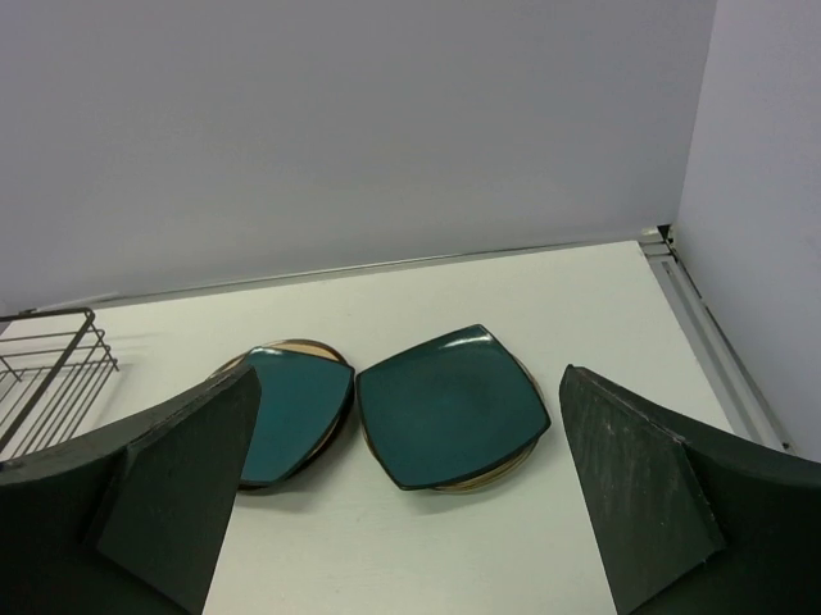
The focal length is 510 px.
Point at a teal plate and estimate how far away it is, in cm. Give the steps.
Location: (452, 409)
Edge pixels: (371, 448), (530, 379)
Size in the image = sqrt((530 - 371)**2 + (448 - 379)**2) = 173 px
Real size ~ 18.9 cm
Distance from the camera = focal length * real size / size in the image = 510 * 18.9 / 173 = 55.7 cm
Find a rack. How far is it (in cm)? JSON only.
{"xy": [55, 370], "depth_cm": 75.3}
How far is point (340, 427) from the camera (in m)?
0.585
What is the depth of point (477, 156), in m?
0.702
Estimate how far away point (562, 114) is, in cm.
65.2
